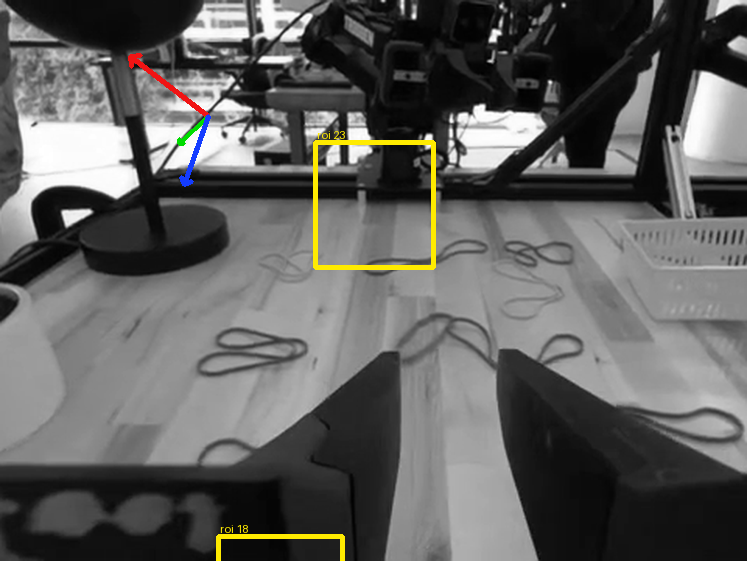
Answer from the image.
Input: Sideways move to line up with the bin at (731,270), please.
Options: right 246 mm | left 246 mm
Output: right 246 mm
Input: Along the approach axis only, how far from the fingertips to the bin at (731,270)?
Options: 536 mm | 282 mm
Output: 282 mm
